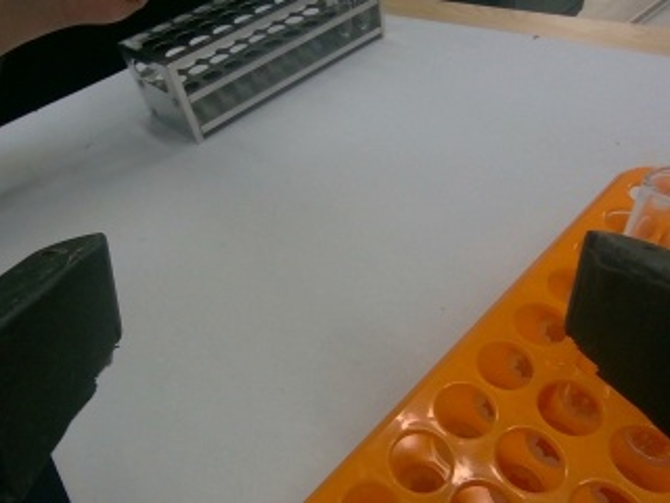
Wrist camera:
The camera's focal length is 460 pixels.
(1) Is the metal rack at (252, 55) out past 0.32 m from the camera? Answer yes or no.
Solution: yes
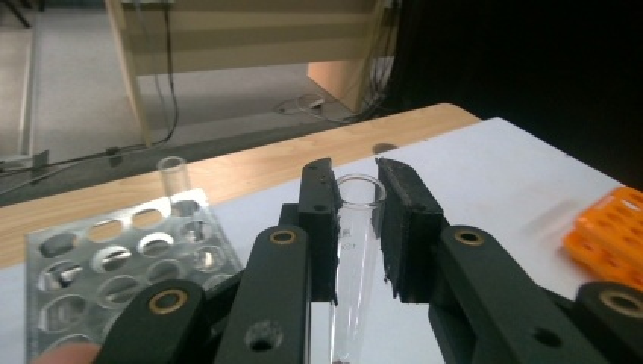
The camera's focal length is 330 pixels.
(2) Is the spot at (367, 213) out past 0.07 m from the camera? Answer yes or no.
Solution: yes
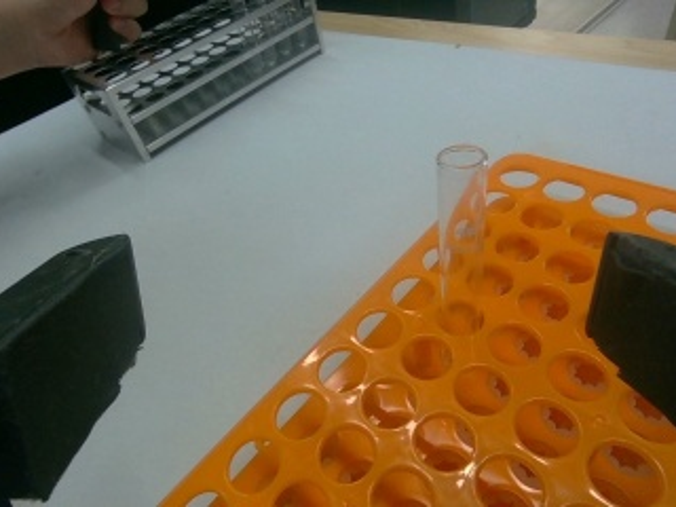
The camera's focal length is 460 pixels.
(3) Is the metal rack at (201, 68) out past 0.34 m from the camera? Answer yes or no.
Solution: yes
